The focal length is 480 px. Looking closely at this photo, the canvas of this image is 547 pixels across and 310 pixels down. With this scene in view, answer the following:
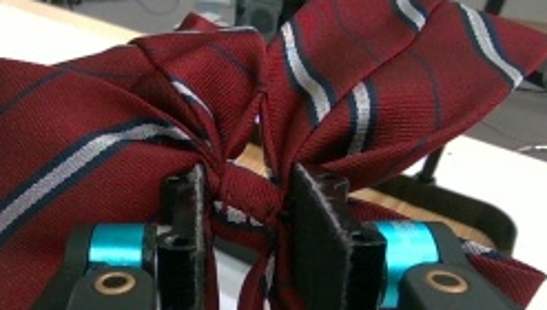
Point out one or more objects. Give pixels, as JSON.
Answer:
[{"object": "striped bow tie", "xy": [107, 156]}]

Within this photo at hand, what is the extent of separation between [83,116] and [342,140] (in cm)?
5.8

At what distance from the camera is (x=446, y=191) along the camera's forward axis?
31.1cm

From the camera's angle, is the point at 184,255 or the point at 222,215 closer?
the point at 184,255

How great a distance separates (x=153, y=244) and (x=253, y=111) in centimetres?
5.0

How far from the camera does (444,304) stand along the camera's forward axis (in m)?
0.07

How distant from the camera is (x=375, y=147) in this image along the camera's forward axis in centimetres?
11.6

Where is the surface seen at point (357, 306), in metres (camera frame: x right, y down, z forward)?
(0.013, 0.024, 0.078)

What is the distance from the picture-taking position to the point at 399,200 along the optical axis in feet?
1.07

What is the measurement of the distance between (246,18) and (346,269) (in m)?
1.59

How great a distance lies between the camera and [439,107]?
112 mm

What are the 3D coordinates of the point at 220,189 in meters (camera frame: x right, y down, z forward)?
(-0.012, 0.008, 0.109)

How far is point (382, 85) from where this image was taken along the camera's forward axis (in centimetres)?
11.5

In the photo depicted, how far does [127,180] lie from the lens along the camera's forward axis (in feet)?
0.32

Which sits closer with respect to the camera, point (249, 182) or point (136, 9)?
point (249, 182)

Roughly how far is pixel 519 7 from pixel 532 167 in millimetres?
1562

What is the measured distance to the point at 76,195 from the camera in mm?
95

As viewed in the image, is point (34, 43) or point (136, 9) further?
point (136, 9)
